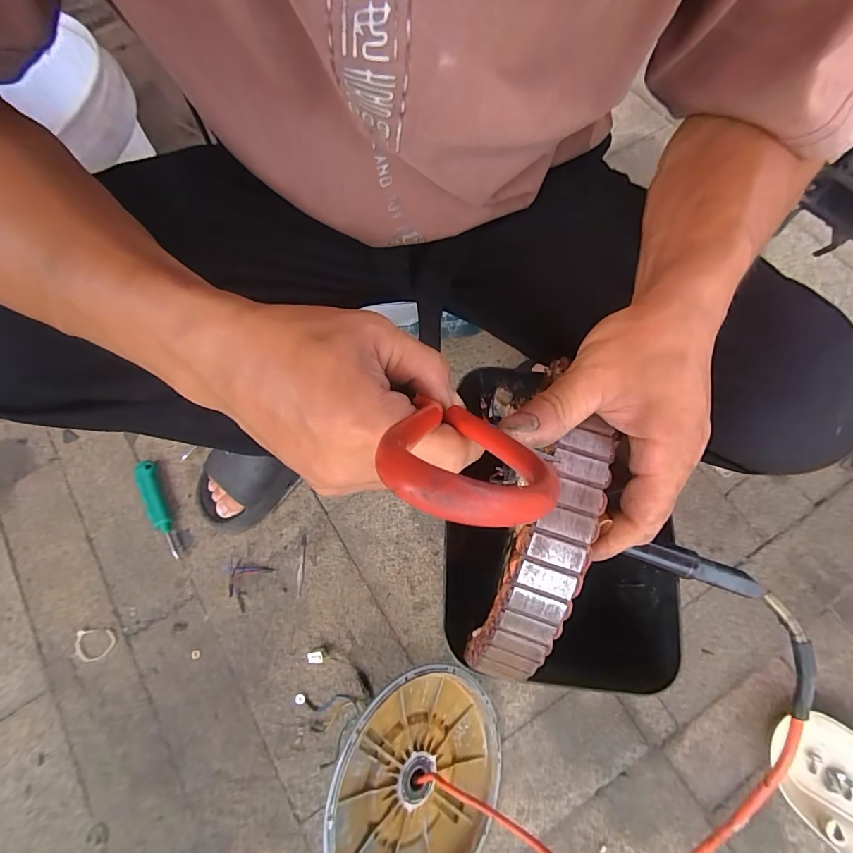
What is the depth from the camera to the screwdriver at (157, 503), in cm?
62.8
